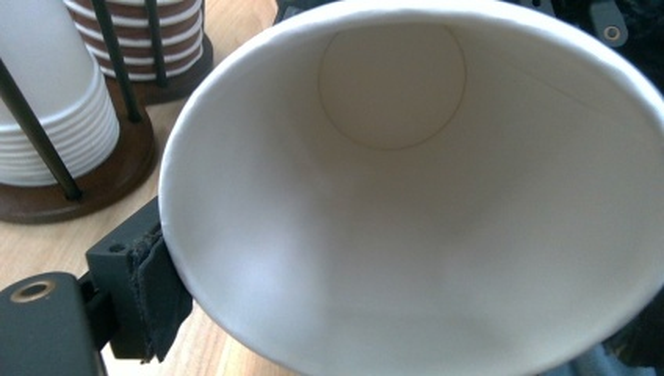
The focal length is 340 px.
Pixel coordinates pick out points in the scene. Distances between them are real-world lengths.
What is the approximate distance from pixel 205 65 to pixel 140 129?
0.082 m

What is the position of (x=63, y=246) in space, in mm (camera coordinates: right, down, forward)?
(-145, 32, 182)

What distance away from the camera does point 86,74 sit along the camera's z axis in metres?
0.171

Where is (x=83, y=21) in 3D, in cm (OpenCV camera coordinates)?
(-15.1, -10.2, 20.5)

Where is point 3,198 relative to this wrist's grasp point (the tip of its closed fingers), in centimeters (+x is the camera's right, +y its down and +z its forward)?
(-18.2, 0.3, 6.6)

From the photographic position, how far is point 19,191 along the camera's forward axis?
18.1 cm

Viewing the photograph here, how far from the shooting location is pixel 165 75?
24.2 cm

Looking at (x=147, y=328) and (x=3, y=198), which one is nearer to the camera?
(x=147, y=328)

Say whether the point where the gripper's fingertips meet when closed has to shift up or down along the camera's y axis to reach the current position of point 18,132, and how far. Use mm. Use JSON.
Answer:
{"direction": "up", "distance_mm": 27}

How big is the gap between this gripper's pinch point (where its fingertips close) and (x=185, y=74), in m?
0.207

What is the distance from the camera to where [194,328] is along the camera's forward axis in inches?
6.97

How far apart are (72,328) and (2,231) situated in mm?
192

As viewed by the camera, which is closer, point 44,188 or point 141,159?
point 44,188

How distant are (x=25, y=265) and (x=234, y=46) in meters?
0.228

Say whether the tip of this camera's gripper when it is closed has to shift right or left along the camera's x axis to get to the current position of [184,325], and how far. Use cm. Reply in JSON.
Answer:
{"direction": "left", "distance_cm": 8.7}

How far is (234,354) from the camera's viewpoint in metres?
0.175

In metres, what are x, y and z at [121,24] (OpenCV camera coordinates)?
(-0.129, -0.100, 0.206)

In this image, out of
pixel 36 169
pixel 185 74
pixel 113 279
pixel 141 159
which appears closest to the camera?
pixel 113 279

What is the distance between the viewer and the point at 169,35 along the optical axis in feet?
0.732

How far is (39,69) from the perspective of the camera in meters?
0.146

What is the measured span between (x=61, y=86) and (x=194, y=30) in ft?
0.367

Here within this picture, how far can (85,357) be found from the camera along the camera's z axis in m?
0.042

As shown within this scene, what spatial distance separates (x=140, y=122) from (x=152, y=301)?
0.202 m

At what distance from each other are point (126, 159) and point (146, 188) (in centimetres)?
2.1

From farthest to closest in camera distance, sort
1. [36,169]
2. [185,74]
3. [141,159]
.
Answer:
[185,74] → [141,159] → [36,169]

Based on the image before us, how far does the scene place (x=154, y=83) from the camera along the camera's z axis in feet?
0.801
